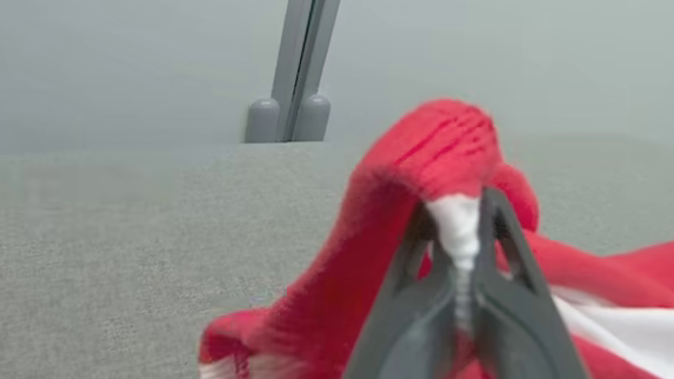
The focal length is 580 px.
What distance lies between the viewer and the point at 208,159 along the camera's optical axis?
1.517ft

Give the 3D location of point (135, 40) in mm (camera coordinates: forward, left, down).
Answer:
(676, 213, -162)

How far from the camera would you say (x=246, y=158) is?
474 mm

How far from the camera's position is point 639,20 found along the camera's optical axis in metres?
0.904

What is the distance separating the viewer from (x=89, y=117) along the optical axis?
2.351 ft

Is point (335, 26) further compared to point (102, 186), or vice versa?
point (335, 26)

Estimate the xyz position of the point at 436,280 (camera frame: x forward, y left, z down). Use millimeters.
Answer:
(82, -14, 13)

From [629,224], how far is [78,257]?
0.432 metres

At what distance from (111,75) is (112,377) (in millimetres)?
469

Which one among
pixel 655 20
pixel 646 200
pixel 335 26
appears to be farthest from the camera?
pixel 655 20

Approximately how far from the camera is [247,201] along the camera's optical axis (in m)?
0.423

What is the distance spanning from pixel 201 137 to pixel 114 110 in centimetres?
10.4

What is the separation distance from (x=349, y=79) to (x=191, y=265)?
1.659ft

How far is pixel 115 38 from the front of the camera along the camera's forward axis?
0.667 m

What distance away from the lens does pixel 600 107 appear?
1026 mm

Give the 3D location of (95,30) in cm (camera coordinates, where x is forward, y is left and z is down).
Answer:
(65.4, 24.5, -16.6)

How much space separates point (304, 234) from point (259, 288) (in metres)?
0.057

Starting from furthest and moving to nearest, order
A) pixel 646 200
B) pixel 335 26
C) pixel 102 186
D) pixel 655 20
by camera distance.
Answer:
pixel 655 20, pixel 335 26, pixel 646 200, pixel 102 186

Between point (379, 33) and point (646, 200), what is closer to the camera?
point (646, 200)

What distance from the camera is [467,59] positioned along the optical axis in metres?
0.852

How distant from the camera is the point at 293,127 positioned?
83.6cm

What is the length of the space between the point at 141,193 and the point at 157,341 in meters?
0.127
